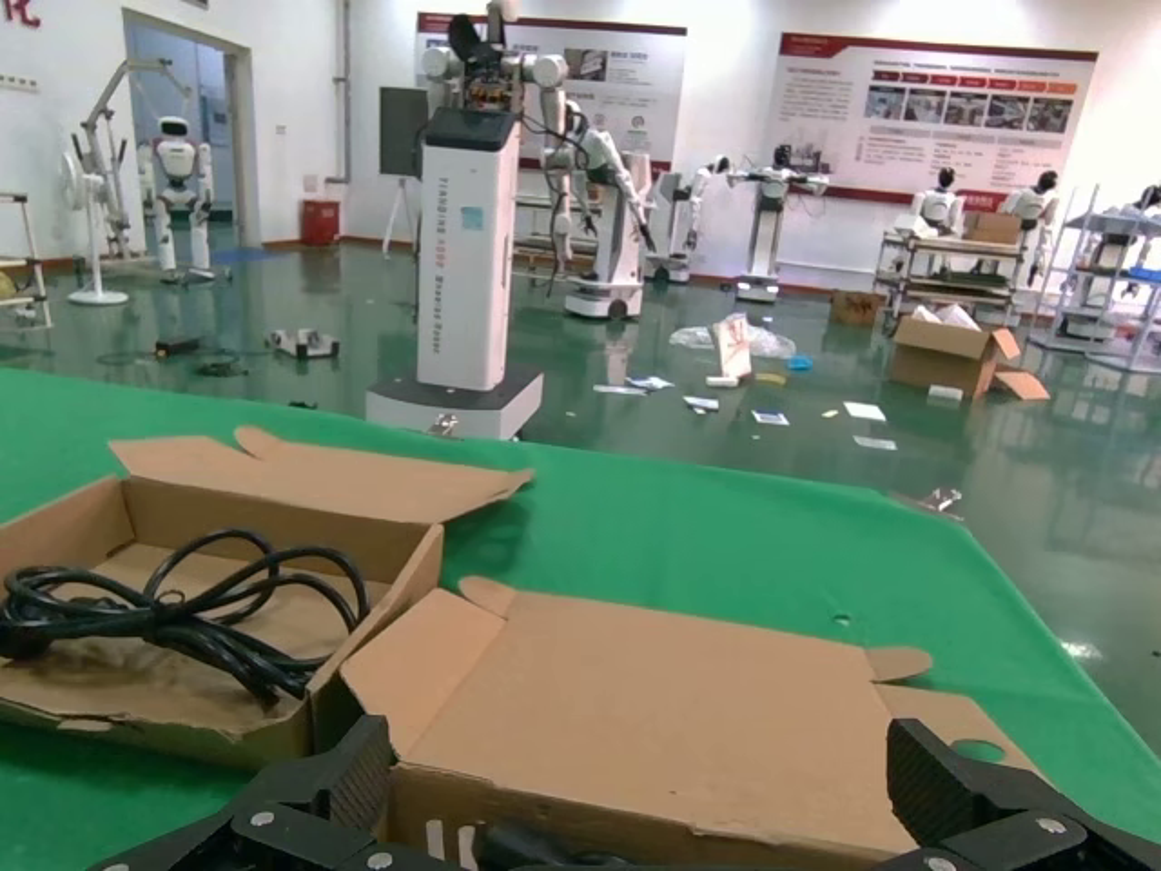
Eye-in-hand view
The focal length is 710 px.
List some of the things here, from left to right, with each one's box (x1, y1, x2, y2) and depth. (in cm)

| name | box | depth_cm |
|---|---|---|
| open brown cardboard box | [0, 428, 532, 768] | 52.1 |
| black coiled cable | [0, 528, 370, 704] | 37.5 |
| metal utility cart | [0, 192, 53, 328] | 398.3 |
| white pedestal fan | [62, 152, 129, 305] | 477.3 |
| white humanoid robot | [141, 116, 216, 283] | 535.3 |
| red box | [301, 200, 339, 247] | 686.9 |
| open brown cardboard box | [341, 579, 1030, 869] | 34.5 |
| white humanoid robot | [366, 0, 571, 439] | 245.0 |
| white humanoid robot | [564, 102, 655, 319] | 546.7 |
| white humanoid robot | [646, 156, 731, 283] | 691.6 |
| clear plastic bag | [669, 325, 796, 359] | 500.0 |
| white humanoid robot | [727, 145, 829, 303] | 688.0 |
| metal utility cart | [876, 234, 1023, 334] | 578.4 |
| open brown cardboard box | [889, 316, 1049, 401] | 454.8 |
| white humanoid robot | [894, 167, 965, 274] | 591.2 |
| white humanoid robot | [1000, 171, 1059, 290] | 564.0 |
| metal utility cart | [1029, 191, 1161, 374] | 585.2 |

